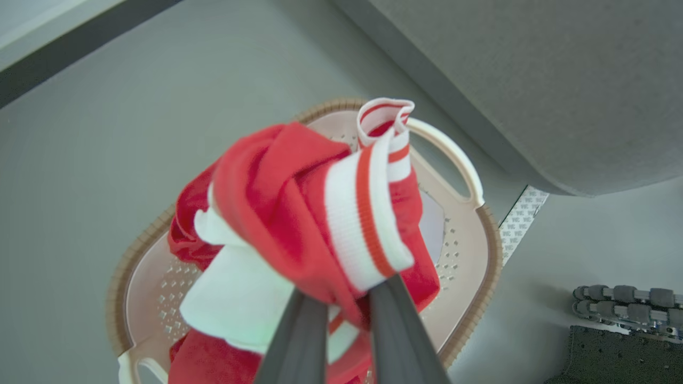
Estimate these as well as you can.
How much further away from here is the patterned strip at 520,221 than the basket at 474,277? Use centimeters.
19.5cm.
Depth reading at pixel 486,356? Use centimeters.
36.9cm.
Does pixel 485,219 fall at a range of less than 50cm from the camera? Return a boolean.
True
